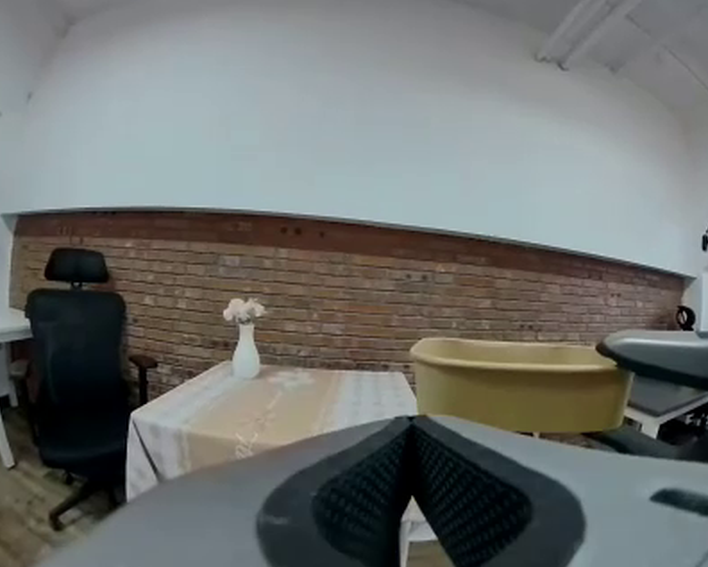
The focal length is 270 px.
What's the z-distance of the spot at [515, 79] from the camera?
1.25 m

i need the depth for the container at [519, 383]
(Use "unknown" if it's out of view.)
0.13 m

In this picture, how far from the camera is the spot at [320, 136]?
1.24 m

